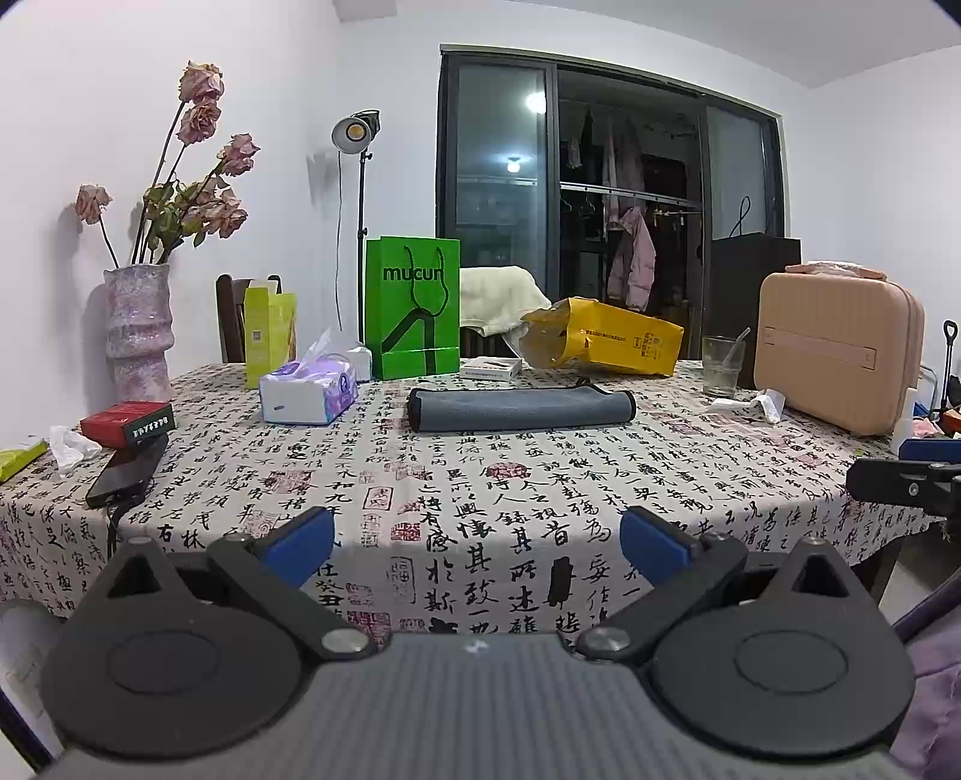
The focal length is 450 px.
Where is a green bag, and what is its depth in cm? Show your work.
Location: (412, 307)
Edges: (364, 308), (459, 308)
Size in the image = 459 - 364 = 95 px
True size: about 18.9 cm
Depth = focal length * true size / size in the image = 450 * 18.9 / 95 = 89.5 cm
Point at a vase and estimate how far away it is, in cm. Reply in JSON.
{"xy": [138, 291], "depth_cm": 54.8}
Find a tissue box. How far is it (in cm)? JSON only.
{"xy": [301, 393], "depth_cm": 54.3}
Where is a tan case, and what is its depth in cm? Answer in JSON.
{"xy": [839, 342], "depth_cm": 50.9}
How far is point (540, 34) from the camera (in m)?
1.977
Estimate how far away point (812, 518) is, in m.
0.346
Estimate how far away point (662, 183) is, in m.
3.582
